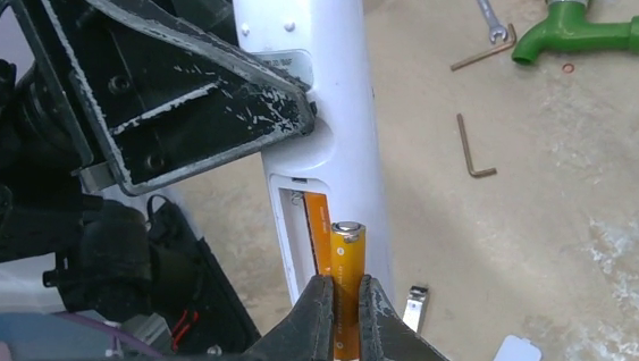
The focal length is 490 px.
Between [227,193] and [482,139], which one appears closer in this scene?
[482,139]

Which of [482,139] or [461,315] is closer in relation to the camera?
[461,315]

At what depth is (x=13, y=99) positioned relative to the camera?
24.3 centimetres

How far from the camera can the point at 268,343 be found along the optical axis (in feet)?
0.298

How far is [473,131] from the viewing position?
41.3cm

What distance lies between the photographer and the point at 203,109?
16.7 centimetres

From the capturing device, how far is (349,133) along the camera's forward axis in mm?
152

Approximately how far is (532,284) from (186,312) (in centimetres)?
32.2

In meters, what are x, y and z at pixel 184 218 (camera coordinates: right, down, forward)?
(-0.145, 0.042, 0.544)

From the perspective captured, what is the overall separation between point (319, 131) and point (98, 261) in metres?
0.297

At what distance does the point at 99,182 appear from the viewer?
18.6 cm

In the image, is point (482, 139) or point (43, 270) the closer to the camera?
point (43, 270)

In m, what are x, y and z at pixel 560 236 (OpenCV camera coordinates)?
(0.178, 0.041, 0.350)

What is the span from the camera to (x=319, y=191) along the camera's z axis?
0.161 m

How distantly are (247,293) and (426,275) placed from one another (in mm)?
176

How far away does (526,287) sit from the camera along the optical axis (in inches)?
13.79

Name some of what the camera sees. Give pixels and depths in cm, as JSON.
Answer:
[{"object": "remote", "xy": [313, 59], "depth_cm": 14.4}, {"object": "green tap", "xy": [574, 25], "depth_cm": 37.7}]

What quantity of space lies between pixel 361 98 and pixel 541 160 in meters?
0.277
